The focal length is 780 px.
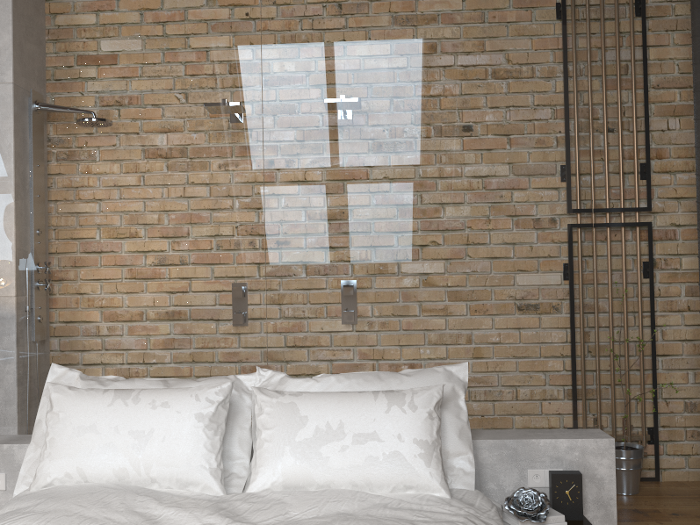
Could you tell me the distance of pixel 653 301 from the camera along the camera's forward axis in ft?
14.1

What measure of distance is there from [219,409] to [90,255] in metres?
1.03

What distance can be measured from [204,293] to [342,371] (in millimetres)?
695

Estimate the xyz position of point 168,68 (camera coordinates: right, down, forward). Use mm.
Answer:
(-803, -859, 3421)

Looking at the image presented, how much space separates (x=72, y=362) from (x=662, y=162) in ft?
10.8

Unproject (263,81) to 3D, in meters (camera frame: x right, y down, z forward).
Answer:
(-0.38, -0.79, 3.41)

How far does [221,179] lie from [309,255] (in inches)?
20.2

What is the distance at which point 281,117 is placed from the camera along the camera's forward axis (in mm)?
3401

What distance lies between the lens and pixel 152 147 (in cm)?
341

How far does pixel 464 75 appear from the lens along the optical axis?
3384mm

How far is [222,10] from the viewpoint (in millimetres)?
3421

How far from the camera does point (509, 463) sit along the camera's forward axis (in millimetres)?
3131

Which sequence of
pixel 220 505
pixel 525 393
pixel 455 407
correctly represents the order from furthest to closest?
pixel 525 393 → pixel 455 407 → pixel 220 505

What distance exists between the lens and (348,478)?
271 centimetres

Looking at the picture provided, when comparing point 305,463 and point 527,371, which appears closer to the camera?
point 305,463

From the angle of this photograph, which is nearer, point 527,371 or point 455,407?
point 455,407

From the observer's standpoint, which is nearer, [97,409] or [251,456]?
[97,409]

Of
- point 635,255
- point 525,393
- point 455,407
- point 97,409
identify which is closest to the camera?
point 97,409

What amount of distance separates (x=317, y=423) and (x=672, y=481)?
254 centimetres

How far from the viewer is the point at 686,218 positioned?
4.38 m

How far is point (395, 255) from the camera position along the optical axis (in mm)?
3371

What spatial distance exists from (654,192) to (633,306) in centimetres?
66

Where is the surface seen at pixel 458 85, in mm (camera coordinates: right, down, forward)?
(466, -764, 3384)
